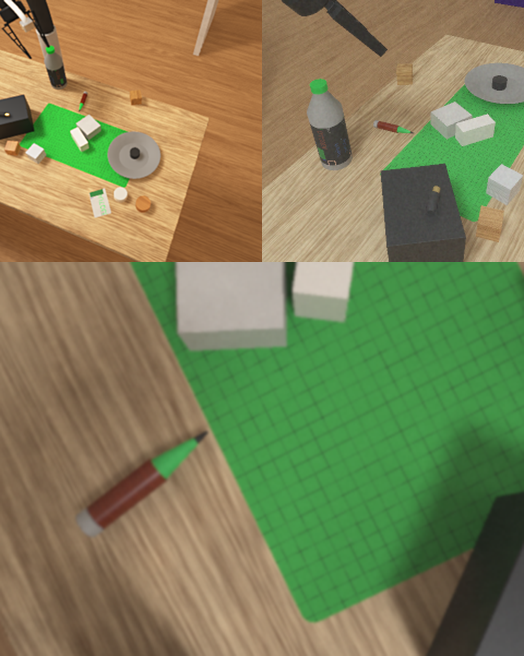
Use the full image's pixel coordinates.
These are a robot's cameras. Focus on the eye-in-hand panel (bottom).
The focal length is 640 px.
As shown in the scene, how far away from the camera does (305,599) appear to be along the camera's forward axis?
0.39 metres

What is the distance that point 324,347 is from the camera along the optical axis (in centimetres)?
40.0

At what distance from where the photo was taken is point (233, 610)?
0.39 m

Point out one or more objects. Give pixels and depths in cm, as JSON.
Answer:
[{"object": "block", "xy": [231, 279], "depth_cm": 37.0}, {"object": "marker", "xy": [134, 487], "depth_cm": 38.4}]

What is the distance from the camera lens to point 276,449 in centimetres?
39.6

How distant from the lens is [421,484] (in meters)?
0.39

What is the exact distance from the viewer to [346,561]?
38.5cm

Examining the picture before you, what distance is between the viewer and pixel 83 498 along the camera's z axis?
1.324ft
